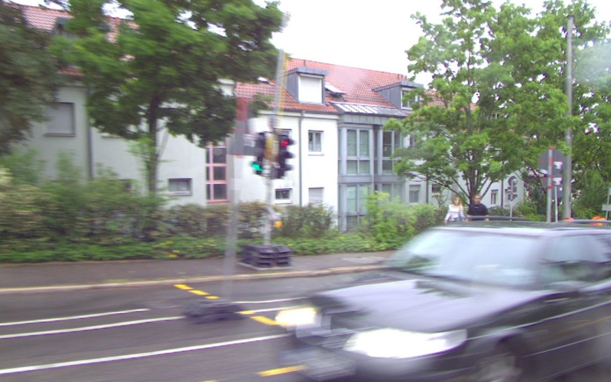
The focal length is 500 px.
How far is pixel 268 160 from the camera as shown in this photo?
1155cm

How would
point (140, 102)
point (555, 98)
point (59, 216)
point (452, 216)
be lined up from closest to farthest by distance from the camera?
point (59, 216) → point (140, 102) → point (452, 216) → point (555, 98)

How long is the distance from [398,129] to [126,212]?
15.5m

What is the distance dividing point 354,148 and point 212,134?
13.9m

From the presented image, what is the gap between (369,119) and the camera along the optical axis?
26.8m

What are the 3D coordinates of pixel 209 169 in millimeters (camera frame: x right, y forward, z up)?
(-4248, 21873, 921)

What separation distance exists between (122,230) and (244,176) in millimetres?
11459

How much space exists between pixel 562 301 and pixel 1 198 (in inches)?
367

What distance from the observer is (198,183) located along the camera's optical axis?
67.0 ft

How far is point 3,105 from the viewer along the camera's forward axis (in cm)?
1038

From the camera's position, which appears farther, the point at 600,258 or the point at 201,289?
the point at 201,289

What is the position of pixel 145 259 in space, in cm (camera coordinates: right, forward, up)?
(-372, 1134, -153)

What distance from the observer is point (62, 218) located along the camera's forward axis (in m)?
10.1

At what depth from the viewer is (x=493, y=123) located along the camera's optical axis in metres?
22.0

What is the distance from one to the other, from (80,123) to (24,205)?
896 centimetres

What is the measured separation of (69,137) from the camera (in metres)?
17.4

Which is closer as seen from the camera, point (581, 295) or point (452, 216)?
point (581, 295)

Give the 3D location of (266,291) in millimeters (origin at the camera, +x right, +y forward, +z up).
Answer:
(-756, 9443, -1819)

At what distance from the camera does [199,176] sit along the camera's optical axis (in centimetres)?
2040

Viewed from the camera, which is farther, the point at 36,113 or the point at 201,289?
the point at 36,113

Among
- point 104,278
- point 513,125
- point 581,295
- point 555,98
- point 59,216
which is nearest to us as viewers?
point 581,295

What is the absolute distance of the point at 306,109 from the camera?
80.1ft

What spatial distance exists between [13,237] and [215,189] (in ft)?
46.8
